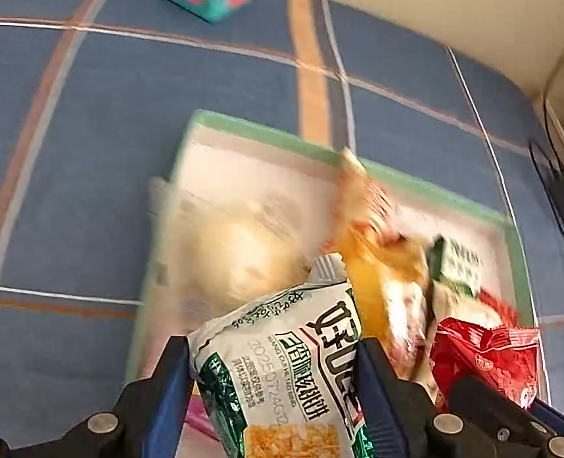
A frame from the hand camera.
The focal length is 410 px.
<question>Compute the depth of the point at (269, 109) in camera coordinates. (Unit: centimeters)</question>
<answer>Approx. 30.9 cm.</answer>
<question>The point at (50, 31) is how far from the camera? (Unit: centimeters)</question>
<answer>Approx. 27.0 cm.</answer>
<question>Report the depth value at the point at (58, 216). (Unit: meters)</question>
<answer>Approx. 0.216 m.</answer>
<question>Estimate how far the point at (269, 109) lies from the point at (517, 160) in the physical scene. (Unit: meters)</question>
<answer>Approx. 0.332 m.</answer>
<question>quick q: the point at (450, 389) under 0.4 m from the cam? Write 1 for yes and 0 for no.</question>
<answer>1</answer>
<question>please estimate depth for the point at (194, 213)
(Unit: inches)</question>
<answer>Approx. 8.2 in.</answer>
